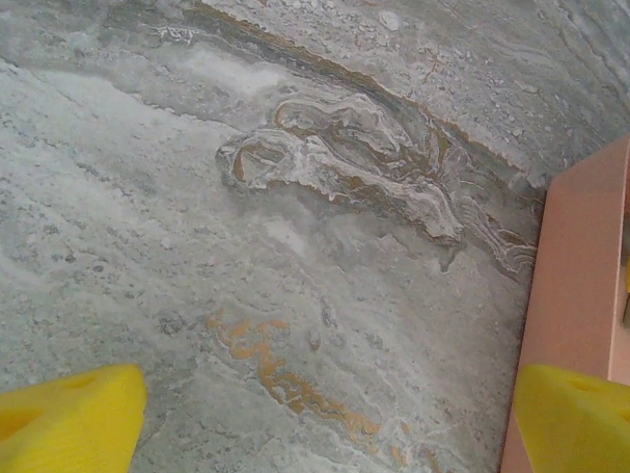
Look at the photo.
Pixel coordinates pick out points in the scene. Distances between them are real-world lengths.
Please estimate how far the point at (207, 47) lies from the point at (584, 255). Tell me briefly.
Somewhere around 16 cm.
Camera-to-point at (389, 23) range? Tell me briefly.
19 cm from the camera.
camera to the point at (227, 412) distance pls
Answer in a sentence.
The depth is 13 cm.
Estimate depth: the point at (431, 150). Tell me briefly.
18 cm or so.
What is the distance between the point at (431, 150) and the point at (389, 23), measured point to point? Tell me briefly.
6 cm or so.
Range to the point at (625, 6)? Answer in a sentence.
It's about 26 cm away.
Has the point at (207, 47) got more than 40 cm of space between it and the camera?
nope
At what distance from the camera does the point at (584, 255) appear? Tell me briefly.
Looks like 15 cm.
